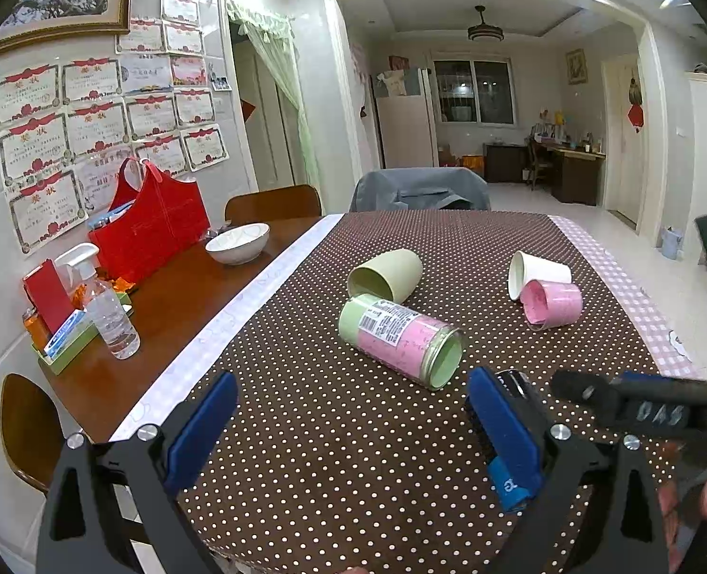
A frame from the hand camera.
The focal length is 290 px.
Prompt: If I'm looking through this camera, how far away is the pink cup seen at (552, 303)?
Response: Roughly 29.8 centimeters from the viewpoint.

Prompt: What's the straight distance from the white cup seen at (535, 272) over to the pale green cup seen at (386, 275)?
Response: Around 21.0 centimeters.

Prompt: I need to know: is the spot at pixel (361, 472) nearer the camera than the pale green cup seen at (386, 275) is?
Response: yes

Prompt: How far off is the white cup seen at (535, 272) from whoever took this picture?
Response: Looks like 34.4 centimeters.

